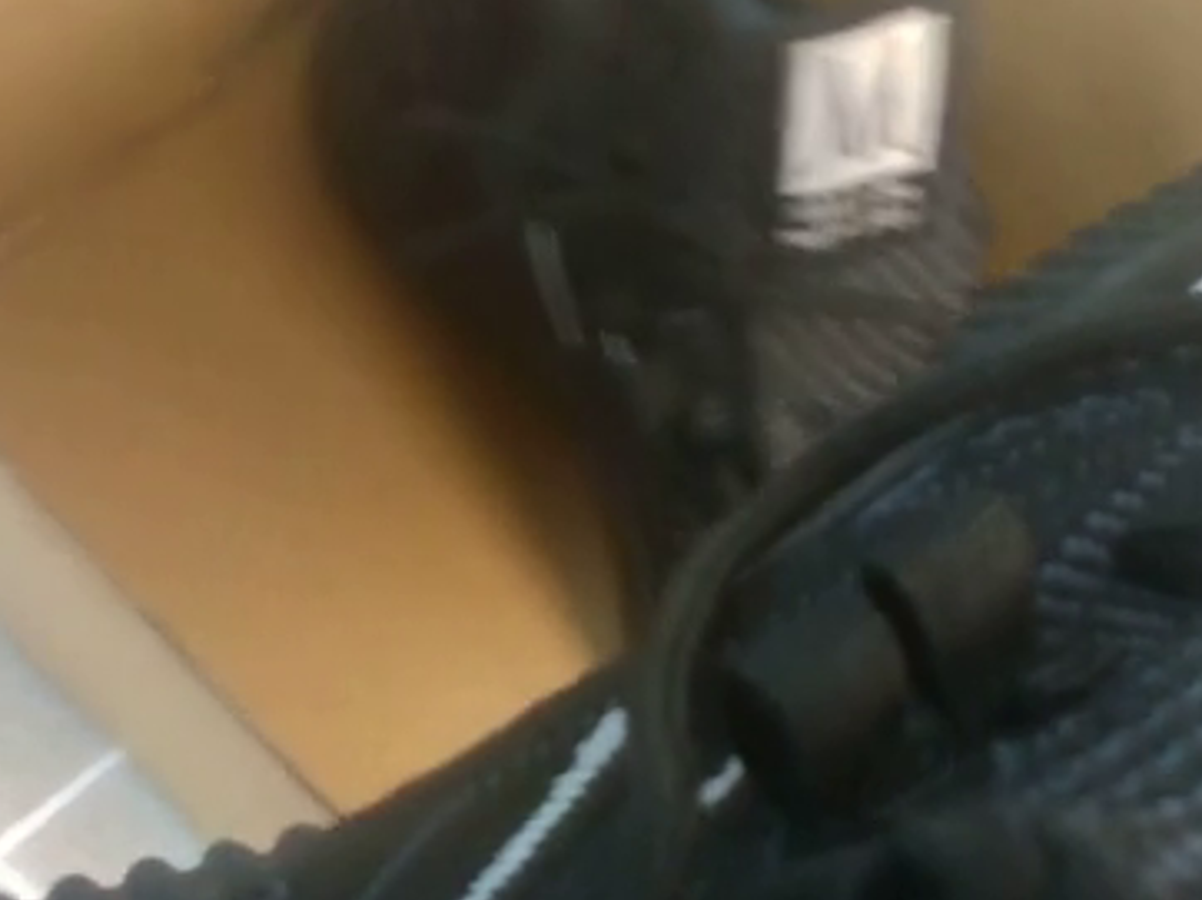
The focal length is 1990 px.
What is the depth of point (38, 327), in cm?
42.9
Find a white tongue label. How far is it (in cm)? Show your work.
Position in the image: (871, 81)
Opposite edges: (857, 233), (869, 21)
Apparent span = √((869 - 857)² + (233 - 21)²) = 212 px
Actual span ≈ 3.6 cm
Depth = focal length × actual span / apparent span = 1990 × 3.6 / 212 = 33.8 cm
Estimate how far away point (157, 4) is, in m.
0.405
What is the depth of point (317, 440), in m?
0.430
